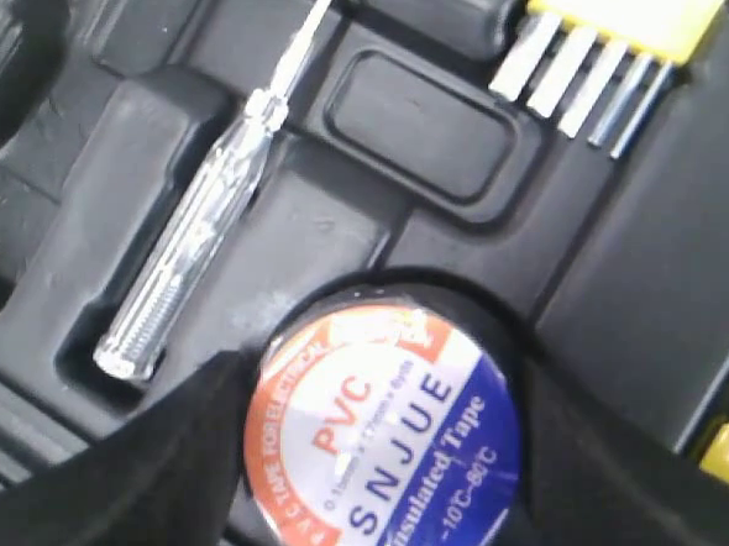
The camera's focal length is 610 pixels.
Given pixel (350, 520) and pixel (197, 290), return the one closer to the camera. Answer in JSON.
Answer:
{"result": "pixel (350, 520)"}
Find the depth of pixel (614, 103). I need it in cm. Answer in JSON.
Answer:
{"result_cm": 12.2}
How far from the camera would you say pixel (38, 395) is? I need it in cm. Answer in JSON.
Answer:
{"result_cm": 13.4}
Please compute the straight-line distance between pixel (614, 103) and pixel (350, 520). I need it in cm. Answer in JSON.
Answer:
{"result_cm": 9.5}
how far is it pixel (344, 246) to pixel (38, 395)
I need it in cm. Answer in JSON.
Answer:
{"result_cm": 7.4}
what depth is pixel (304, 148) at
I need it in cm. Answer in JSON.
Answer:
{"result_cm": 13.5}
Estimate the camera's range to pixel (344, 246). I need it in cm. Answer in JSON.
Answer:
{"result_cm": 12.8}
